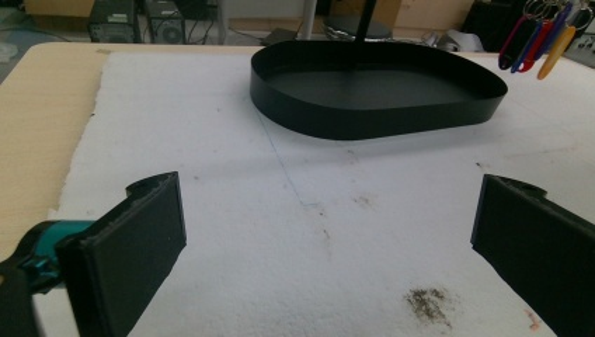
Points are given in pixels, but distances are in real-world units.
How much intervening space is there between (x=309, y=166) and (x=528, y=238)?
17.4 centimetres

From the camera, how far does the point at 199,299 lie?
5.60 inches

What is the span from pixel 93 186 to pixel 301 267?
0.449ft

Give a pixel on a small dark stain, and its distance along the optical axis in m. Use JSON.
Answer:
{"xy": [428, 306], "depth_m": 0.156}

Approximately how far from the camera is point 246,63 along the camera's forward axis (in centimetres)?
37.9

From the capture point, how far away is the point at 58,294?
127 mm

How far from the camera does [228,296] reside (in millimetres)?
145

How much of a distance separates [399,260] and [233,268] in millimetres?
94

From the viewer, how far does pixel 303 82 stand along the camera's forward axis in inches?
13.81

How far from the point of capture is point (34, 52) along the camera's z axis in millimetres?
357

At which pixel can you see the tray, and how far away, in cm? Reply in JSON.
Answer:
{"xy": [379, 117], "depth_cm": 26.1}

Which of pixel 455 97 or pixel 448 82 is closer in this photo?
pixel 455 97

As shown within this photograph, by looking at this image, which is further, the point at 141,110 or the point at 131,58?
the point at 131,58

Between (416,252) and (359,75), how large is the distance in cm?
26.8

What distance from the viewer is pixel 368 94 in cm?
35.3

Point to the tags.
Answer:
(539,35)

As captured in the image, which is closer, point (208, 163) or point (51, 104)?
point (208, 163)

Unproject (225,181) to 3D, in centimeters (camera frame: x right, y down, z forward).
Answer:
(-4.9, 0.9, 20.7)

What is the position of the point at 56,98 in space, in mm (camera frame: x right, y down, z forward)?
(-227, -66, 284)

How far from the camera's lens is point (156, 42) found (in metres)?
1.514
